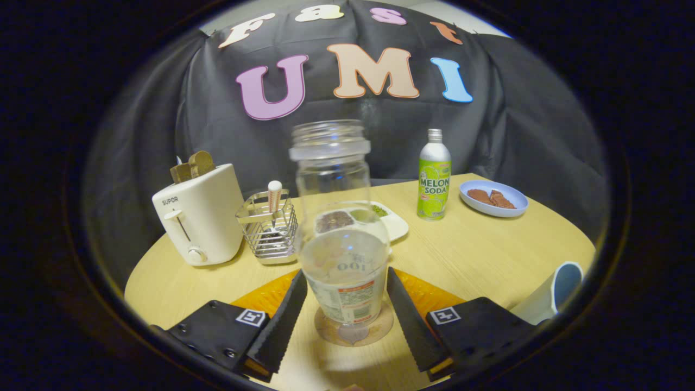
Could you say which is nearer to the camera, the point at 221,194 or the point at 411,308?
the point at 411,308

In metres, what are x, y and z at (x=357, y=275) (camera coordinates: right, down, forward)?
(0.002, 0.047, 0.094)

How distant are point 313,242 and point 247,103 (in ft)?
2.22

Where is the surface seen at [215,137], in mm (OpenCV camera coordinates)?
(-526, -285, 482)

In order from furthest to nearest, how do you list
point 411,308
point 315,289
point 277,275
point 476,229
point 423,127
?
point 423,127 → point 476,229 → point 277,275 → point 315,289 → point 411,308

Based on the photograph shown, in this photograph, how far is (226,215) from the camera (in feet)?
0.82

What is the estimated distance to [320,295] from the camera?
10.8cm

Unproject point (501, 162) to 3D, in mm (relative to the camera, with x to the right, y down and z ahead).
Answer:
(790, -248, 675)

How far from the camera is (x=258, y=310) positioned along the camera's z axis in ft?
0.23

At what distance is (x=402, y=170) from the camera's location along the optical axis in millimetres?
670

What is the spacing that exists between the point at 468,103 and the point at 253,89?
36.00 inches

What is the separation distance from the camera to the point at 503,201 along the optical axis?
320 mm

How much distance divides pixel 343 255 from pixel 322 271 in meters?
0.02

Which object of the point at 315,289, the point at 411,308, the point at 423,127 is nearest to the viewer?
the point at 411,308

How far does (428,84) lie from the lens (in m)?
0.53

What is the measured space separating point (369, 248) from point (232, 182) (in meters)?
0.34

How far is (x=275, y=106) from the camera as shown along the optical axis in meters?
0.49

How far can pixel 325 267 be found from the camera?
3.63 inches

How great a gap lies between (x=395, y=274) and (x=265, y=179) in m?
0.62

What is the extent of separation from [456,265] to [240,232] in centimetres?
37.2

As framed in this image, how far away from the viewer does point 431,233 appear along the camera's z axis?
28.9cm

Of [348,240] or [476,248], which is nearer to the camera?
[348,240]
